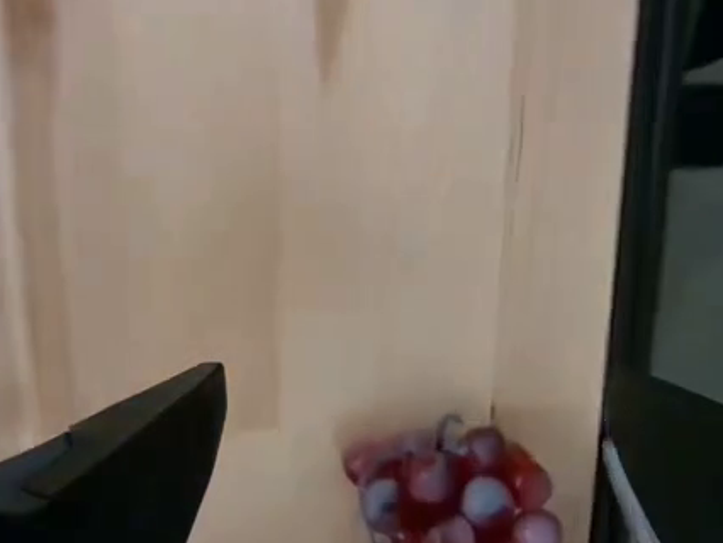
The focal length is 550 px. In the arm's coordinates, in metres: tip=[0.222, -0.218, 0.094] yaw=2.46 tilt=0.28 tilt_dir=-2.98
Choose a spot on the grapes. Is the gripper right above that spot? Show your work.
Grapes: pixel (450, 513)
Going straight down, the gripper lands at: (348, 305)
Error right in the image ≈ 0.030 m
Error up in the image ≈ -0.071 m
Image right, in the arm's axes = (cos(yaw), sin(yaw)) = (cos(2.46), sin(2.46)) = (-0.777, 0.630)
Image up, in the arm's axes = (-sin(yaw), cos(yaw)) = (-0.630, -0.777)
Move = error right · image right + error up · image up = 0.030 · (-0.777, 0.630) + (-0.071) · (-0.630, -0.777) = (0.021, 0.074) m
Goal = tip + move = (0.222, -0.218) + (0.021, 0.074) = (0.243, -0.144) m
Distance to move = √(0.021² + 0.074²) = 0.077 m
Lined up (within 0.02 m)? 0.077 ≥ 0.02, so no
